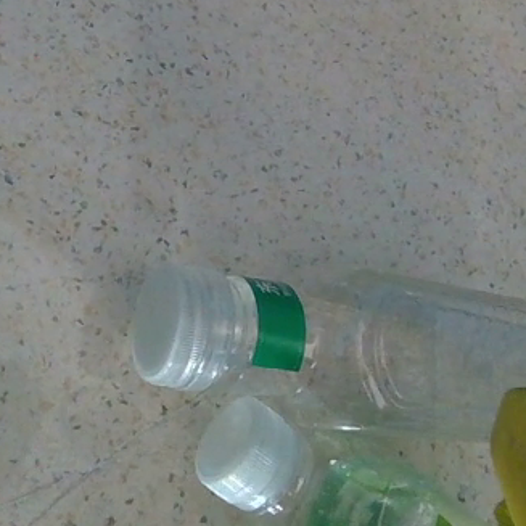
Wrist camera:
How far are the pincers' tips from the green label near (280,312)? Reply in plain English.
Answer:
The distance separating the green label near (280,312) from the fingertips is 117 millimetres.
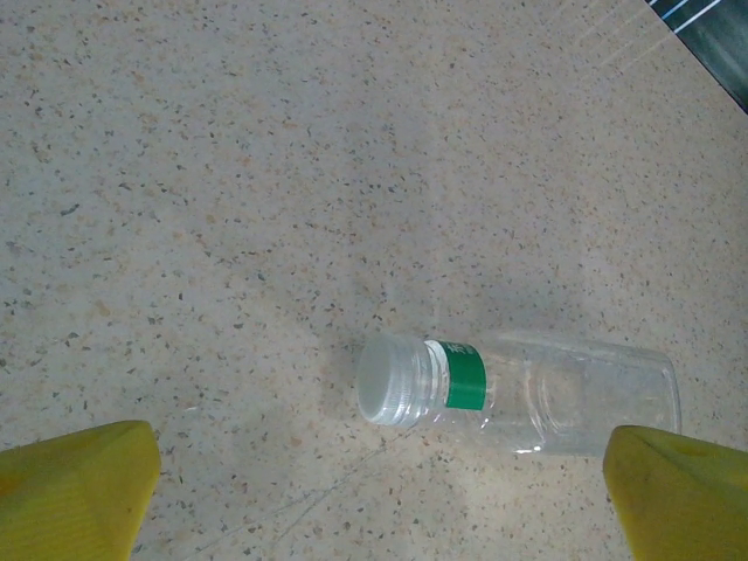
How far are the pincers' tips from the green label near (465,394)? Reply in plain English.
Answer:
The distance separating the green label near (465,394) from the fingertips is 110 millimetres.
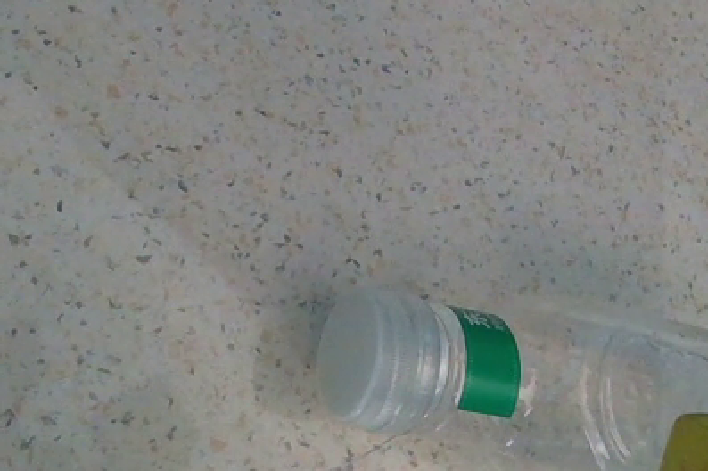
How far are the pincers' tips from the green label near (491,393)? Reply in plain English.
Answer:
The distance separating the green label near (491,393) from the fingertips is 113 millimetres.
